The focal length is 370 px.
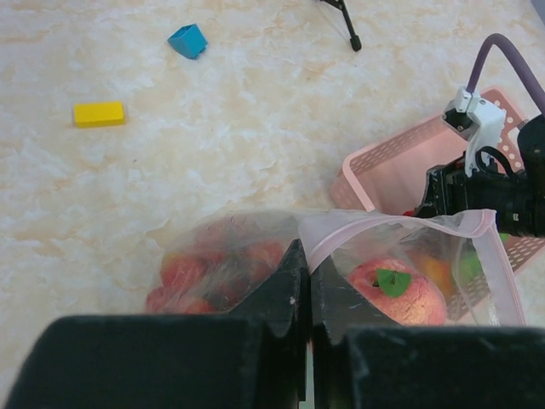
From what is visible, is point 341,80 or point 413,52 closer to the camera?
point 341,80

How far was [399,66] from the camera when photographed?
57.4 centimetres

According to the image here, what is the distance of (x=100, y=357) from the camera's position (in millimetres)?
33

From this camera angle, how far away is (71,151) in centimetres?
43.2

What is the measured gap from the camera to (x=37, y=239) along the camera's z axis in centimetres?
39.3

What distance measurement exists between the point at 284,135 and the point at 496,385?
472 mm

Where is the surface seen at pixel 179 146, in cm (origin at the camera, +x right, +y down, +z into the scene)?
(-11.1, -6.9, 45.7)

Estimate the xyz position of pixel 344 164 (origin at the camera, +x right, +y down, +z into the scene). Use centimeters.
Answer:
(7.8, -4.3, 39.3)

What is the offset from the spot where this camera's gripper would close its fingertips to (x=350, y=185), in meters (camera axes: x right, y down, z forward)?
(0.068, -0.040, 0.237)

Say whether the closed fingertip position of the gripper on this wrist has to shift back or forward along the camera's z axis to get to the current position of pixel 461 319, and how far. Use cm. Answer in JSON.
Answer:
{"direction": "forward", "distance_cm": 5.3}

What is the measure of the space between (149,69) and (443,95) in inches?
17.40

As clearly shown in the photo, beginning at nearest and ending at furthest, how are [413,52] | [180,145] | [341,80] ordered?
[180,145], [341,80], [413,52]

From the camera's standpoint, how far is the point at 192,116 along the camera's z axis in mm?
474

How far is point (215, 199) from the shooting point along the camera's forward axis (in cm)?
44.1

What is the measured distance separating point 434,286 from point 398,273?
2.2cm

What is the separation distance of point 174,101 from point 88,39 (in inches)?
5.34

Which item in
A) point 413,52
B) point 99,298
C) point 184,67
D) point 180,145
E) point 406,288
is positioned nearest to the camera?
point 406,288

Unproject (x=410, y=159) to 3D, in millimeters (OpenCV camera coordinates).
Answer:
(198, -64, 510)

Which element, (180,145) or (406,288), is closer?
(406,288)

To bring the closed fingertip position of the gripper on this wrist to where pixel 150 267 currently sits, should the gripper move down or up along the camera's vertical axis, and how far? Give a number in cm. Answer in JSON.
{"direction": "down", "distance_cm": 4.8}

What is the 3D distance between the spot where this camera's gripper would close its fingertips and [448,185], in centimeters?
25.9

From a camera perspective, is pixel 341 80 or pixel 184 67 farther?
pixel 341 80

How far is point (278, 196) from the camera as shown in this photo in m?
0.457

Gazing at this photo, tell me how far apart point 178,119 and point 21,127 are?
0.544ft

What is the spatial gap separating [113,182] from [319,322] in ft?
1.321

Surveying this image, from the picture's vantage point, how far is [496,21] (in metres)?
0.667

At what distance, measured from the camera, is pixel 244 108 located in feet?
1.617
